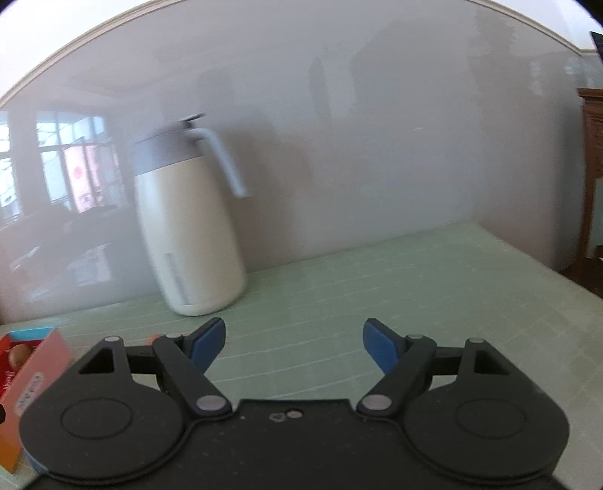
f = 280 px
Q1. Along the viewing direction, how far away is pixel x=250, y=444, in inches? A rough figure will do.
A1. 2 inches

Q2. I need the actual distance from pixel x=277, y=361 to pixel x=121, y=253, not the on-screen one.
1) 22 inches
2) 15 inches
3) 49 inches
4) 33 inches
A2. 2)

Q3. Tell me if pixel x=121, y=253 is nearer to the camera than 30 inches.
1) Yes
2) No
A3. 1)

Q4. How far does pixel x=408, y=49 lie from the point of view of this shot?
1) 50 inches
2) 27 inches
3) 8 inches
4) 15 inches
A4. 4)

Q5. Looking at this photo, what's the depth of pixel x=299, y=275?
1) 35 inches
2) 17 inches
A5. 2)

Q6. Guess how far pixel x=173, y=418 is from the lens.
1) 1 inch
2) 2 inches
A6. 2)

